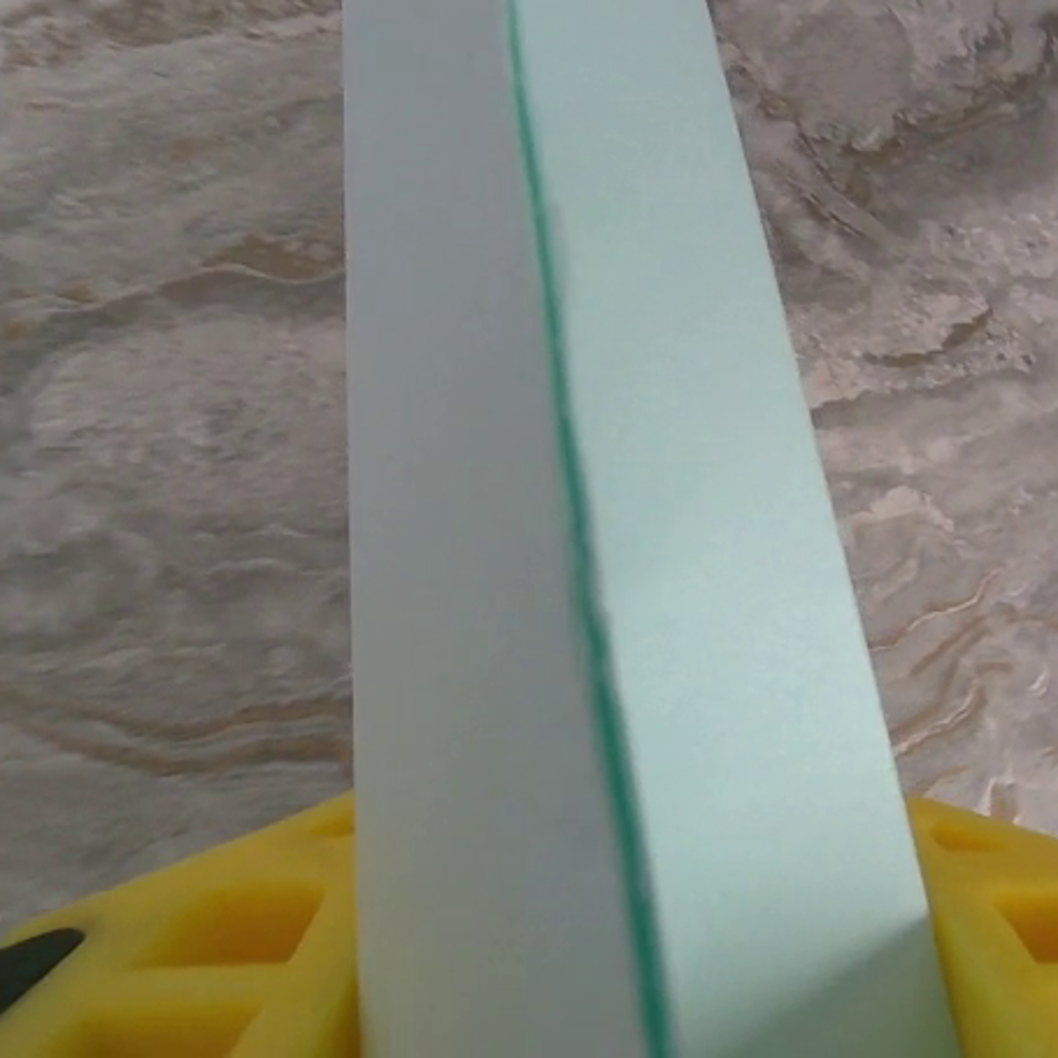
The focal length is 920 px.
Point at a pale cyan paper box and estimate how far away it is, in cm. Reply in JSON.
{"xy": [759, 928], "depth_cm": 6.1}
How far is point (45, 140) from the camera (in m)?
0.227
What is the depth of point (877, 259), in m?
0.240
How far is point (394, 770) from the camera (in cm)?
6.5
